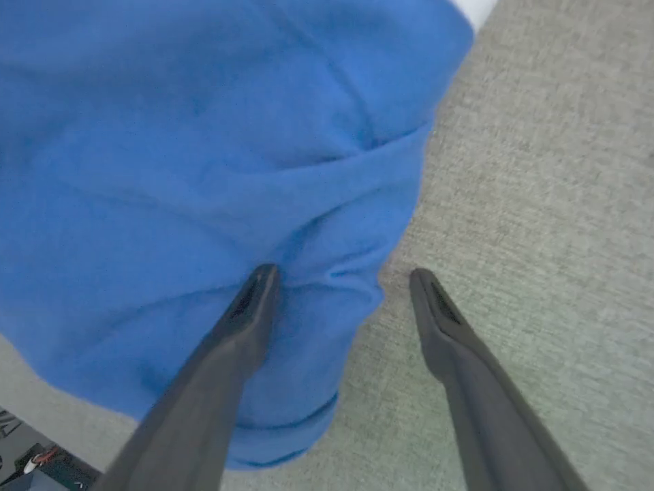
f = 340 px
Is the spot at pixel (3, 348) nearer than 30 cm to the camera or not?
Yes.
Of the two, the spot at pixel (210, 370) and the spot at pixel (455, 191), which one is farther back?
The spot at pixel (455, 191).
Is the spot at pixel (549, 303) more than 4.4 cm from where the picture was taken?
Yes.
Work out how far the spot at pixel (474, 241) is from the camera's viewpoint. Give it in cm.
10.0 cm.
